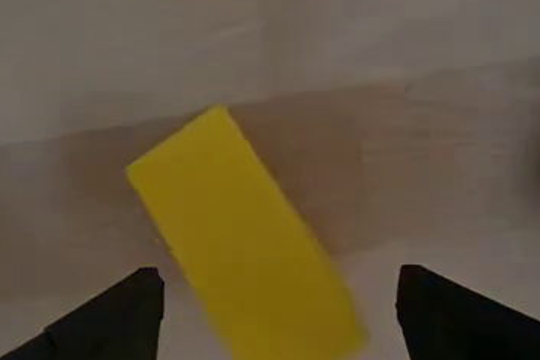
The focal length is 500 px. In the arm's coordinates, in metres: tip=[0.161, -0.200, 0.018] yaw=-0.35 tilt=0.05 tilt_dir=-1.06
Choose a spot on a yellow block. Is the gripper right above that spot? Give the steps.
Yellow block: at (243, 248)
Going straight down, the gripper lands at: (278, 272)
Offset right in the picture ≈ -0.008 m
Offset up in the picture ≈ 0.005 m
Picture right, in the arm's axes = (cos(yaw), sin(yaw)) = (cos(-0.35), sin(-0.35)) = (0.939, -0.343)
Picture up, in the arm's axes = (-sin(yaw), cos(yaw)) = (0.343, 0.939)
Move = offset right * picture right + offset up * picture up = -0.008 * (0.939, -0.343) + 0.005 * (0.343, 0.939) = (-0.006, 0.007) m
Goal = tip + move = (0.161, -0.200) + (-0.006, 0.007) = (0.155, -0.193) m
Length of the move = sqrt((-0.006)^2 + 0.007^2) = 0.009 m
Lined up (within 0.02 m)? 0.009 < 0.02, so yes
